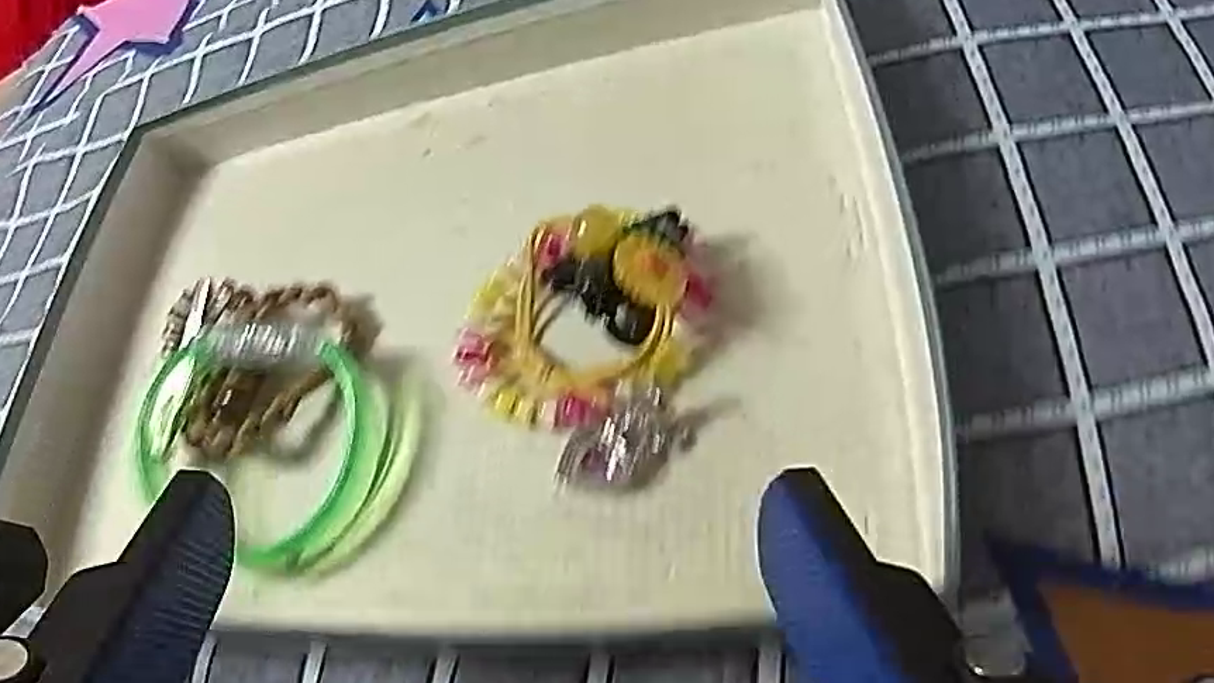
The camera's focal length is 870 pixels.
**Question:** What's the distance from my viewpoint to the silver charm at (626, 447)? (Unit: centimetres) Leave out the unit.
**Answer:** 20.2

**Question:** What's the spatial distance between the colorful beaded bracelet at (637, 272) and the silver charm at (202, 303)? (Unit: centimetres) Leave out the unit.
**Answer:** 14.5

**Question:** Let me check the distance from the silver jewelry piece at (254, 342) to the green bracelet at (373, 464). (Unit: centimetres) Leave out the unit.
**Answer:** 5.6

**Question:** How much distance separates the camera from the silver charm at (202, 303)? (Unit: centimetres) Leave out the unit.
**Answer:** 27.1

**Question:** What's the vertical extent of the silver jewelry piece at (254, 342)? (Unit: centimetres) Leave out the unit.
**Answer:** 2.7

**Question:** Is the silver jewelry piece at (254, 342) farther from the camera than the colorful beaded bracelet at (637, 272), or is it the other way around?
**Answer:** silver jewelry piece

